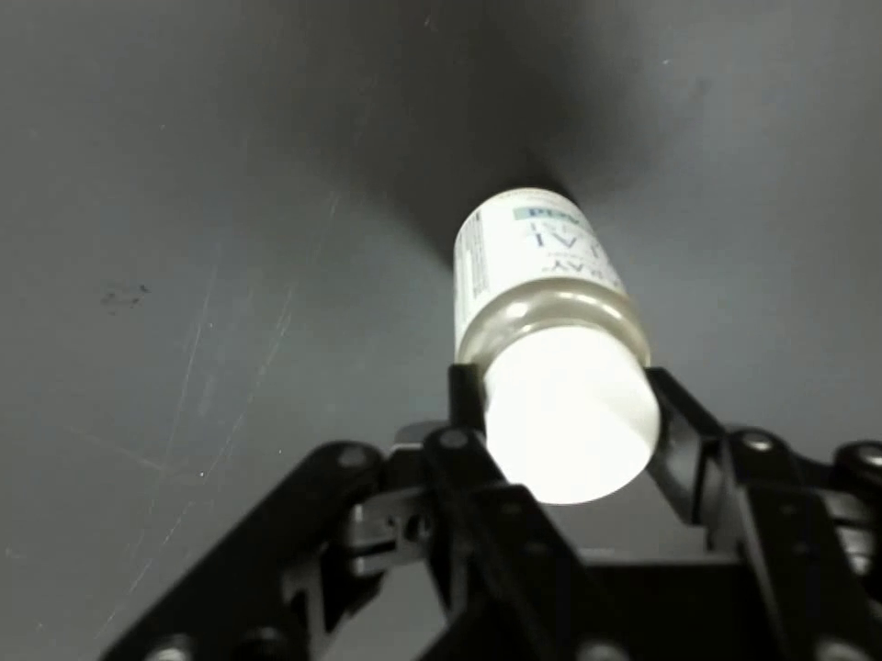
**Question:** What width must the gripper clear to close on the bottle at [550, 336]?
**Answer:** Around 4.0 cm across.

